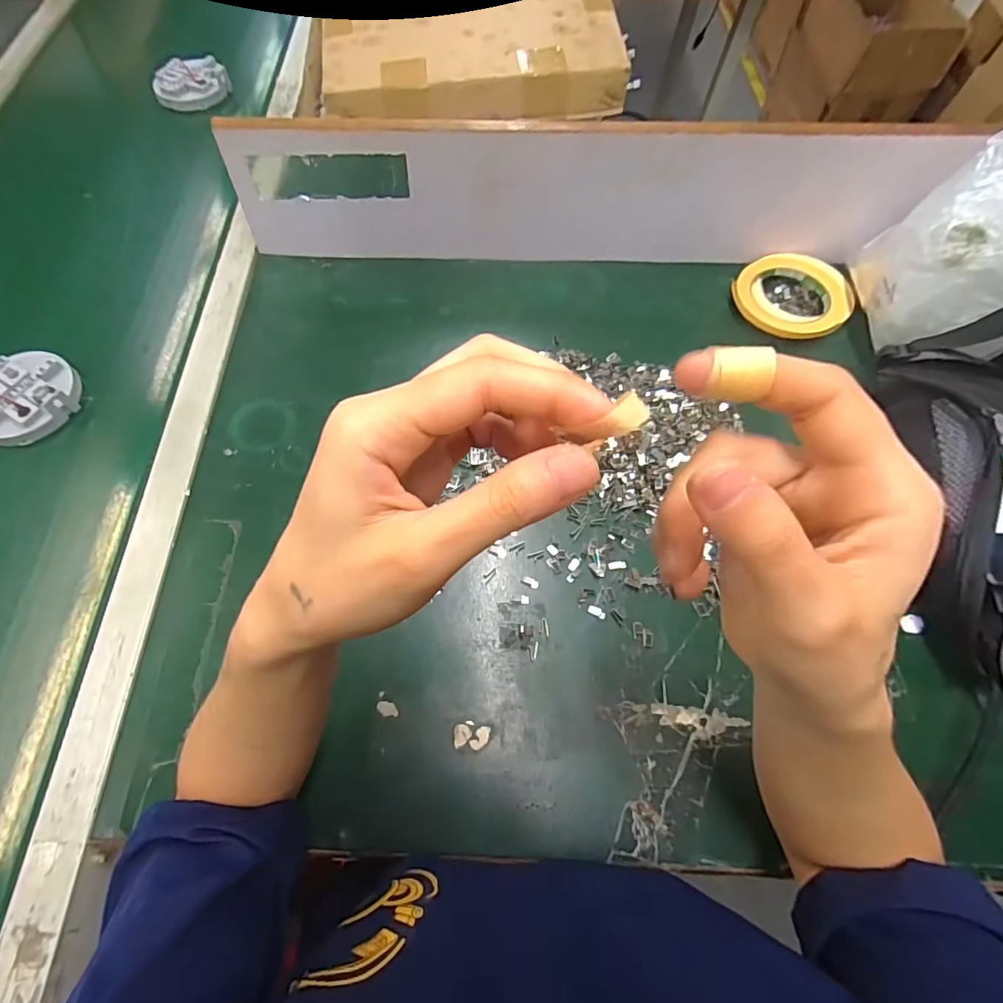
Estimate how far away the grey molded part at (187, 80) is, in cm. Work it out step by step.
Edges: (151, 84), (231, 84)
True size ≈ 11.7 cm
Size in pixels = 231 - 151 = 80 px
Focal length ≈ 500 px
Distance = focal length · true size / size in pixels = 500 · 11.7 / 80 = 73.1 cm
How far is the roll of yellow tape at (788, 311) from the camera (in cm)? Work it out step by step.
Edges: (730, 295), (855, 296)
True size ≈ 12.8 cm
Size in pixels = √((855 - 730)² + (296 - 295)²) = 125 px
Distance = focal length · true size / size in pixels = 500 · 12.8 / 125 = 51.2 cm
